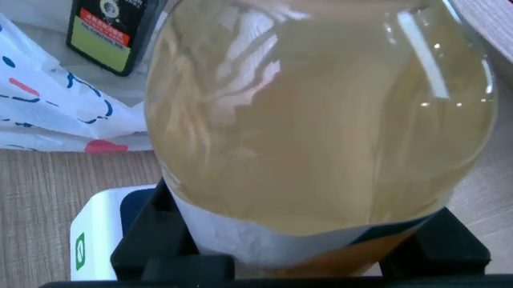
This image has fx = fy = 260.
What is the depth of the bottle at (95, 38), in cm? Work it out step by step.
Real size ≈ 7.3 cm
Edge pixels: (66, 38), (150, 38)
Apparent size = 150 - 66 = 84 px
Depth = focal length * real size / apparent size = 260 * 7.3 / 84 = 22.6 cm
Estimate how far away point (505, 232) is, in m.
0.325
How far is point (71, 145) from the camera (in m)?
0.173
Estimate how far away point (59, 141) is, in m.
0.168
